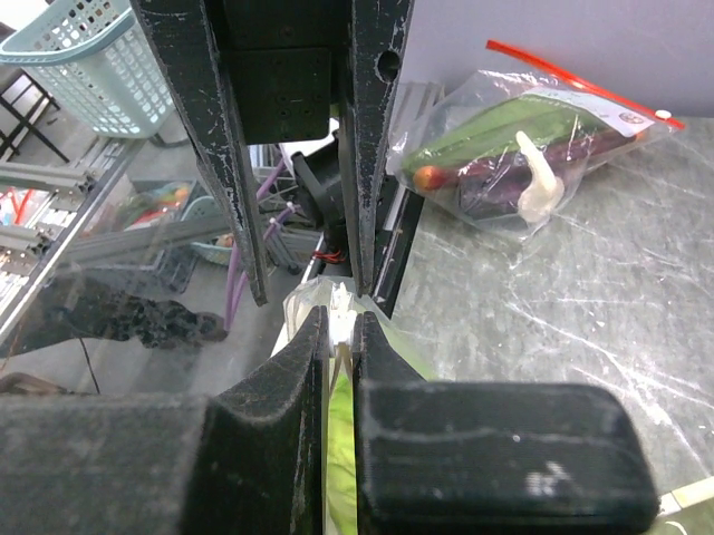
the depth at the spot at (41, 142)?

2.182 m

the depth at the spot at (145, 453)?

0.032 m

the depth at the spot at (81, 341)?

0.548 m

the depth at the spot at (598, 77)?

0.577 m

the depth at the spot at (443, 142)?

0.530 m

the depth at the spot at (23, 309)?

0.608 m

